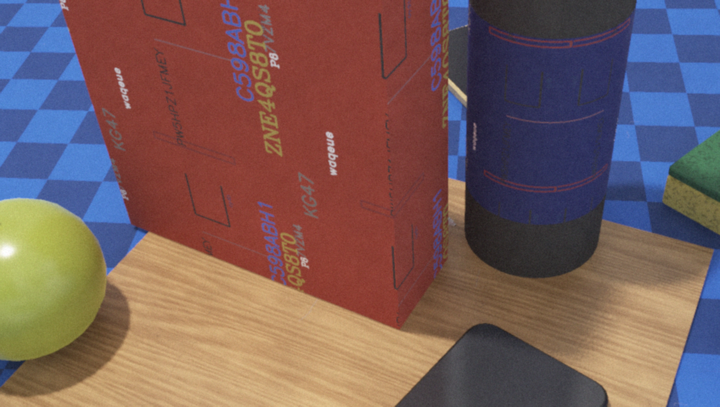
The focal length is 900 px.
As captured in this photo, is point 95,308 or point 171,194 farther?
point 171,194

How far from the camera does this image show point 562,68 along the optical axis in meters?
0.396

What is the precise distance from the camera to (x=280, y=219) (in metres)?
0.457

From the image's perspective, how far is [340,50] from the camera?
0.363 meters

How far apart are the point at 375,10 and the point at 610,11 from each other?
0.359ft

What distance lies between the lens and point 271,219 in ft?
1.512

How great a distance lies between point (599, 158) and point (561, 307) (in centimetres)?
8.2

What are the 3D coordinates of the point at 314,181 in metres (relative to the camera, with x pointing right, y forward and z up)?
(-0.022, 0.424, 0.010)

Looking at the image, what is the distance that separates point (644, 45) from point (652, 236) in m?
0.207

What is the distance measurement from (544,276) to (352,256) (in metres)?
0.112

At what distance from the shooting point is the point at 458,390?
424 mm

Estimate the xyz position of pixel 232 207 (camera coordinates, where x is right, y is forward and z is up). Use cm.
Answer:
(-6.7, 47.2, -0.2)

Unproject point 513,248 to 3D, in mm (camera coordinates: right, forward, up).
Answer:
(81, 475, -24)

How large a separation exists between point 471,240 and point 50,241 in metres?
0.222

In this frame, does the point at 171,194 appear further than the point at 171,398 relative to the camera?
Yes

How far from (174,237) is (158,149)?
68 mm

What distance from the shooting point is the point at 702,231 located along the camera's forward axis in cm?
50.8

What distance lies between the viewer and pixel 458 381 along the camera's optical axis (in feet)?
1.403

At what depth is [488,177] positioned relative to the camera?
455mm

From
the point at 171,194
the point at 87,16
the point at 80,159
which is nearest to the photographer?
the point at 87,16

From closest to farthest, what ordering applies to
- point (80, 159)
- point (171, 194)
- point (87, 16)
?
point (87, 16) < point (171, 194) < point (80, 159)

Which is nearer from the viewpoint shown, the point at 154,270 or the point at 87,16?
the point at 87,16

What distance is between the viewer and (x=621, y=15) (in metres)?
0.390
